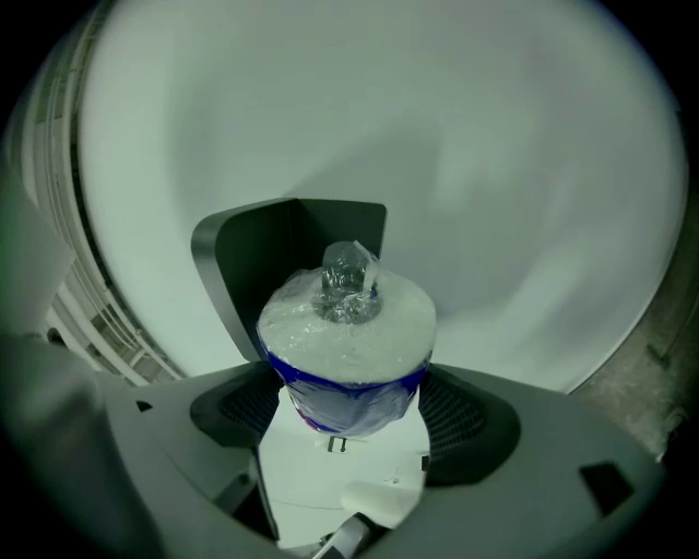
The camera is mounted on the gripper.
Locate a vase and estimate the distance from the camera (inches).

not visible

